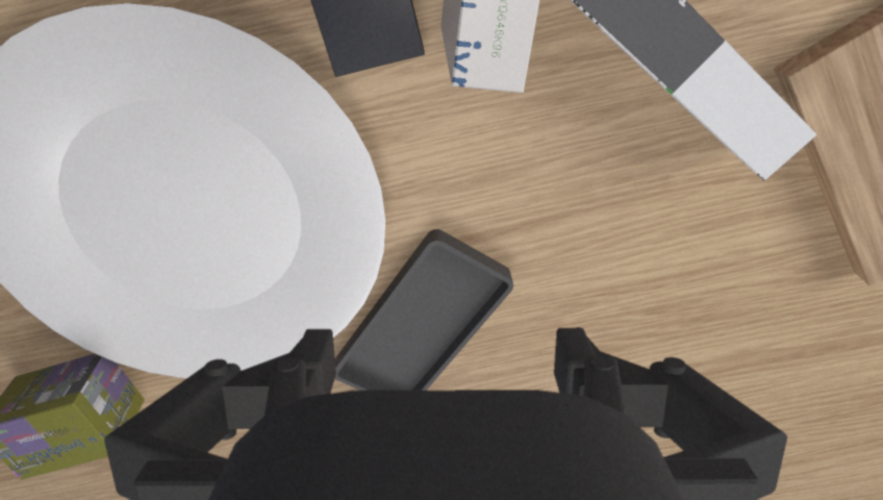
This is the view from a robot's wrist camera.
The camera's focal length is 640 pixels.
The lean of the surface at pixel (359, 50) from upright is 90°.
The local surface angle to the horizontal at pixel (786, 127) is 0°.
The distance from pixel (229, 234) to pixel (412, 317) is 138 mm.
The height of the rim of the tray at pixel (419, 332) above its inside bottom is 12 mm.
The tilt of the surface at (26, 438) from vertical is 90°.
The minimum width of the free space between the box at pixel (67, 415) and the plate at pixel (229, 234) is 7 mm.
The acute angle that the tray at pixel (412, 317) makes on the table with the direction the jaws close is 56°.
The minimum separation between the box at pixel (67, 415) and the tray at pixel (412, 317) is 153 mm.
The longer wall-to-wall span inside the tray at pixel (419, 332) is 133 mm.
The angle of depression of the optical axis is 59°.
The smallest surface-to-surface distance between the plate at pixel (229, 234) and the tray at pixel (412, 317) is 11 mm.
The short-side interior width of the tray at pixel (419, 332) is 61 mm.
